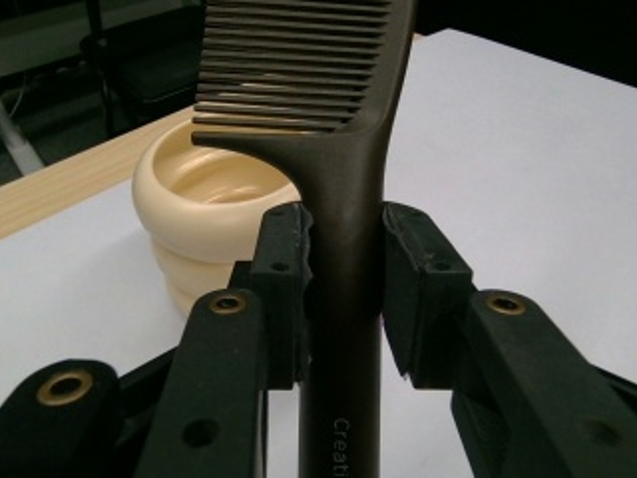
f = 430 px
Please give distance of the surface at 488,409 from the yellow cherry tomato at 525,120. This image doesn't seem to have a yellow cherry tomato in it.
The surface at 323,206 and the surface at 592,287: which one is nearer to the camera? the surface at 323,206
Point to the dark comb, then give the depth in inches. 343,239, 3.9 inches
